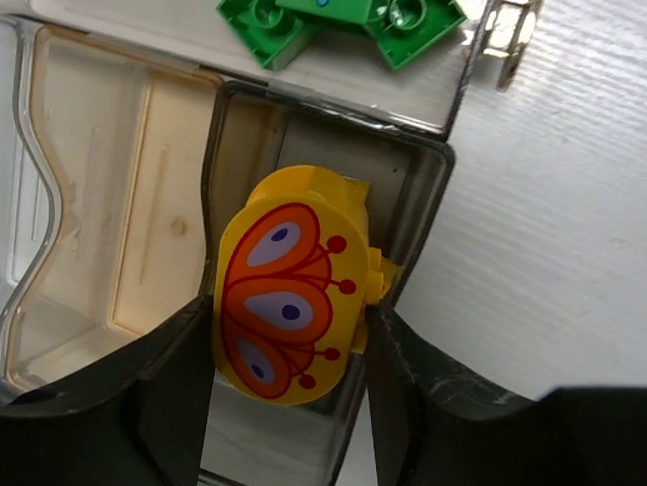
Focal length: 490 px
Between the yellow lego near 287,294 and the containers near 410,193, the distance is 11.2 cm.
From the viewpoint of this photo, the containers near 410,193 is 22.1 cm away.
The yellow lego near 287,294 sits 12.7 cm from the camera.
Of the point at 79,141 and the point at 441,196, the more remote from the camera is the point at 79,141.
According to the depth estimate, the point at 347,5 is 15.7 cm from the camera.
